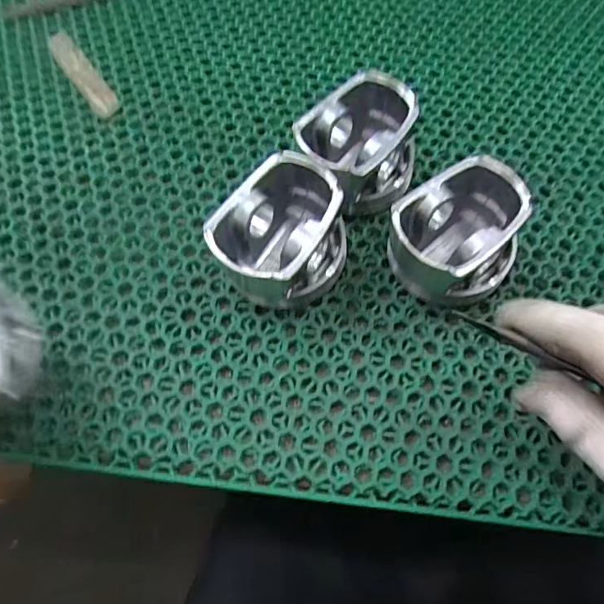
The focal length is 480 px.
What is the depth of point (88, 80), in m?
0.355
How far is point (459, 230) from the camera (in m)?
0.254
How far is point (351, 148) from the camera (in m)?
0.280
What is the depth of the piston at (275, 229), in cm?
27.7
